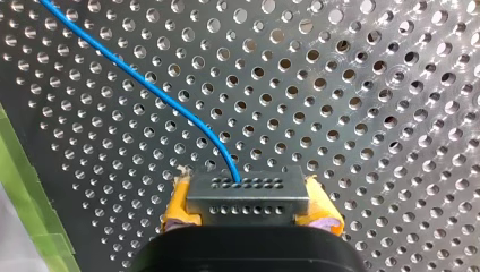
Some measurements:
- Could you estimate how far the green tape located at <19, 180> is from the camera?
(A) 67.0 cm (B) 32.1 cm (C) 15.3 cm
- B
